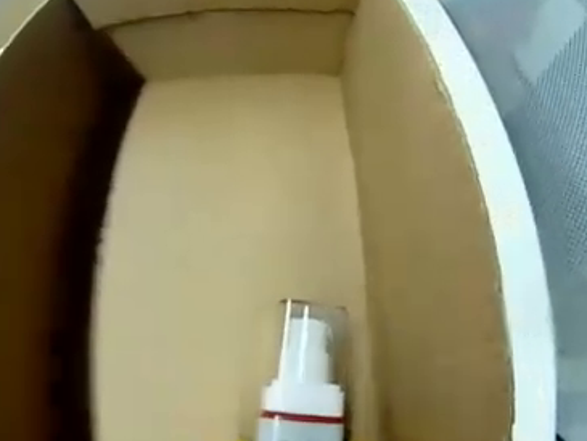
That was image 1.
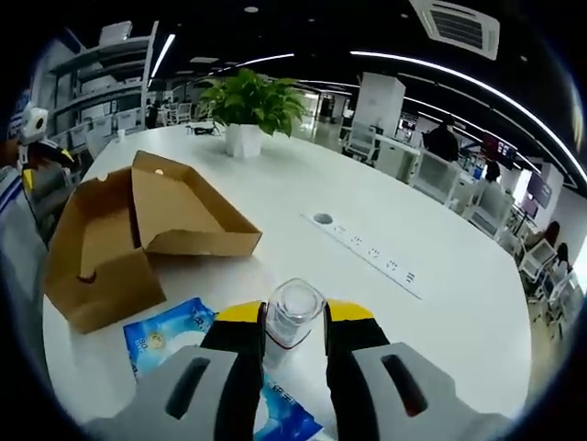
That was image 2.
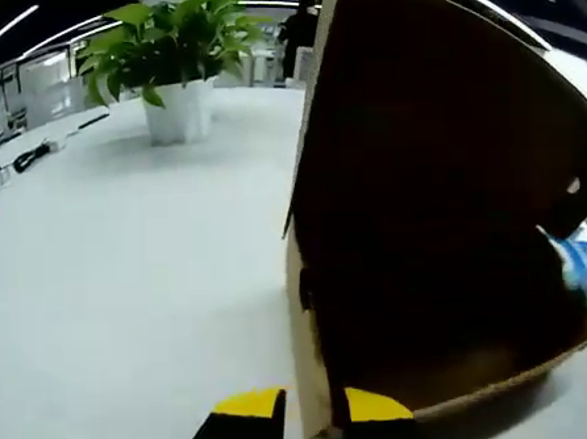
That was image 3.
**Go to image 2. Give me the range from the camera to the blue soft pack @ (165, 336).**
12.7 cm

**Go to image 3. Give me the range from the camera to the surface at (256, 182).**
39.8 cm

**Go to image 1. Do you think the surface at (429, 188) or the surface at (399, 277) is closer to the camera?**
the surface at (429, 188)

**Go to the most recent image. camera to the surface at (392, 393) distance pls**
17.5 cm

